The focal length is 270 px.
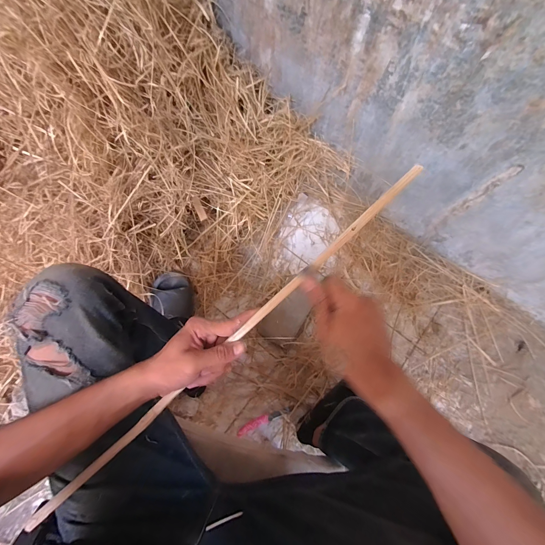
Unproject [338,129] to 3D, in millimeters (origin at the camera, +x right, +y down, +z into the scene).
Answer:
(191, -415, 799)

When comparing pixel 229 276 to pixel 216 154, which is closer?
pixel 216 154

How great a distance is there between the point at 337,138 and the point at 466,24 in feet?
1.270

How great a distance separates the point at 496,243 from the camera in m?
0.742

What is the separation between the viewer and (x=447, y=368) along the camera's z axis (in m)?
0.810

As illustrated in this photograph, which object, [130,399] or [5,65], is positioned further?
[5,65]

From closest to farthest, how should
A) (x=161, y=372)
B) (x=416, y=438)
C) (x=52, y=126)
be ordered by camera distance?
(x=416, y=438) → (x=161, y=372) → (x=52, y=126)

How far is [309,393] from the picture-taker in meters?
0.809

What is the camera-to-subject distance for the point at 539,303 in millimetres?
790

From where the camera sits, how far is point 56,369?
35.3 cm

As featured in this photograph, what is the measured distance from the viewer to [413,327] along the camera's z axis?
2.803 ft

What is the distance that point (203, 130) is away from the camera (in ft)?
2.506

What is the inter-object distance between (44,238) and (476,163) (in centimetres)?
99.7

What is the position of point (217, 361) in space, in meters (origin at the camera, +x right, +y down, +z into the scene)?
(-0.065, 0.104, 0.323)

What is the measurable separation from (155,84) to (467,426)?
1.180 meters

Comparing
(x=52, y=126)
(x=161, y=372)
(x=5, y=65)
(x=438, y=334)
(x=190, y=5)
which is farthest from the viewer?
(x=438, y=334)

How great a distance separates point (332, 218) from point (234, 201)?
0.350 meters

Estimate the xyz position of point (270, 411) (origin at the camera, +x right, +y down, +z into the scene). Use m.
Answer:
(-0.007, 0.394, 0.777)

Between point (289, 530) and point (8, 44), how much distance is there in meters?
0.891

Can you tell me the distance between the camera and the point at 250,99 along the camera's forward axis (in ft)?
2.549

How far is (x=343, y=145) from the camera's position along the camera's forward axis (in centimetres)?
83.3

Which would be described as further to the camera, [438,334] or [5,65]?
[438,334]

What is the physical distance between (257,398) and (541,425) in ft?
2.638
